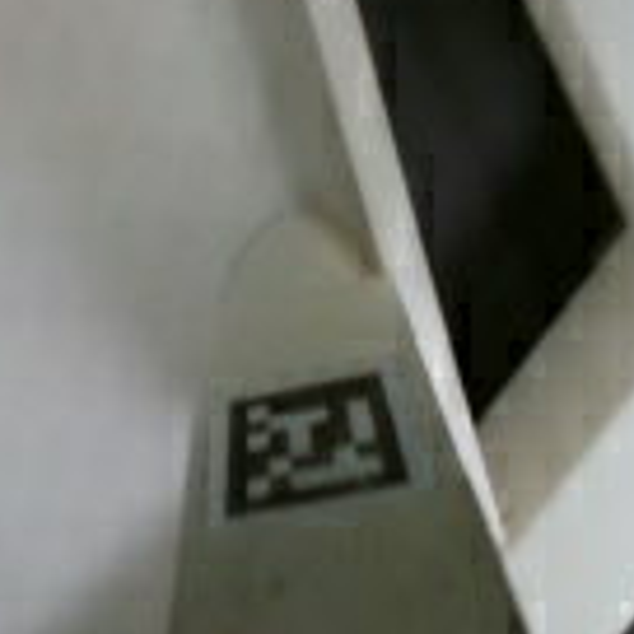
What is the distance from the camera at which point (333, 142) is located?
0.122 meters

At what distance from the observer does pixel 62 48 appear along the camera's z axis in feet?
0.391

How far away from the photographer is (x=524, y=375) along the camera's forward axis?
0.474ft

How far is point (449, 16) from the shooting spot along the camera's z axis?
13.7cm

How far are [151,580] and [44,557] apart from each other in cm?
2.0

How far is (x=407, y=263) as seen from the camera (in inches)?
4.60

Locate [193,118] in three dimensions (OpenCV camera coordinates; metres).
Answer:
(-0.021, -0.019, 0.123)

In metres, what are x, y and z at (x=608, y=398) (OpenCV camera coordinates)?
(0.050, 0.008, 0.128)

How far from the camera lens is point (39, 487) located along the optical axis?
13.4 centimetres

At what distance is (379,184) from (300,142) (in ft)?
0.048

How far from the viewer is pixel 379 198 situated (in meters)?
0.116

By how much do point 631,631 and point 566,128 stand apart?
0.067m

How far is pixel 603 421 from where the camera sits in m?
0.126

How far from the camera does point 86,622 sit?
138 millimetres

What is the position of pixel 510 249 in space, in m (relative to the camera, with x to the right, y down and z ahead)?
(0.037, -0.007, 0.144)

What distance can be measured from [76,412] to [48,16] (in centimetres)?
4.0

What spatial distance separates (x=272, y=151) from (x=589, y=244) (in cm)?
6.4

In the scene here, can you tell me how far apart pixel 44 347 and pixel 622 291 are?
4.07 inches
